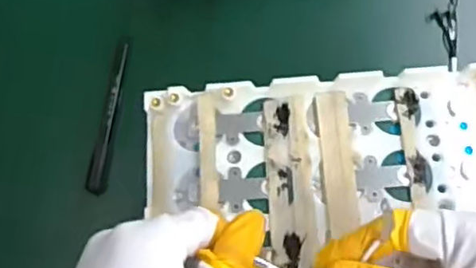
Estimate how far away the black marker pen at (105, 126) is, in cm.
53.2
